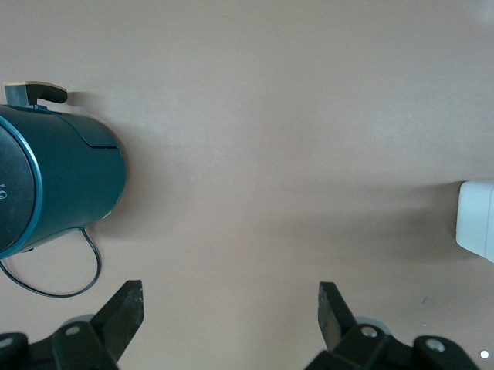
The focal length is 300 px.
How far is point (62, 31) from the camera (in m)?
0.591
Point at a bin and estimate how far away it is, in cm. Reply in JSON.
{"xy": [477, 220], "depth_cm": 55.5}
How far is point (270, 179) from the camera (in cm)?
62.3
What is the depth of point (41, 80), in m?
0.603
